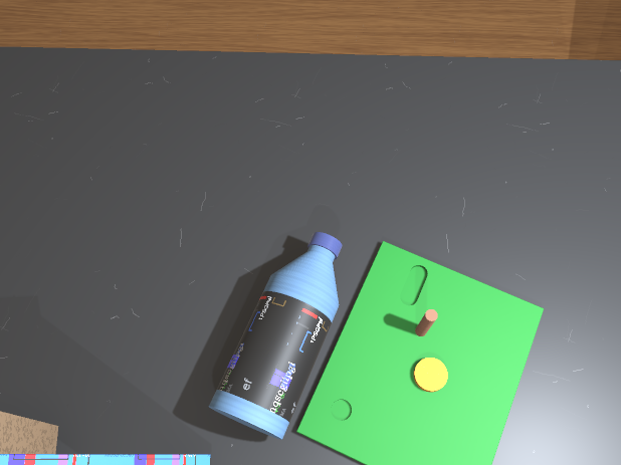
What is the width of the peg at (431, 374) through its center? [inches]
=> 1.2
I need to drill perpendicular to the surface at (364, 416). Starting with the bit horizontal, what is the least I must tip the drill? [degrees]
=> 90
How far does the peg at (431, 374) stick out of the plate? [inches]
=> 0.3
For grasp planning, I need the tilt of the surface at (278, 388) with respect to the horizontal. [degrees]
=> 31
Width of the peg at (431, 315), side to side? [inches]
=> 0.4
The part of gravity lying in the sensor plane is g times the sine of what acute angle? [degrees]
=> 23
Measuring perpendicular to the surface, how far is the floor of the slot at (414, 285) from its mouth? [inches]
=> 0.2
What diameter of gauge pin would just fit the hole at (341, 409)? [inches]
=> 0.7
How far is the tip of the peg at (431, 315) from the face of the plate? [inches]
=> 2.3
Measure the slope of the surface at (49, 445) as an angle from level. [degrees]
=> 90
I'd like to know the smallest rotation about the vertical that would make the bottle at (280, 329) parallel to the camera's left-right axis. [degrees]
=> 67
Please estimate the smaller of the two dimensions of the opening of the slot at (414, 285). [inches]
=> 0.7
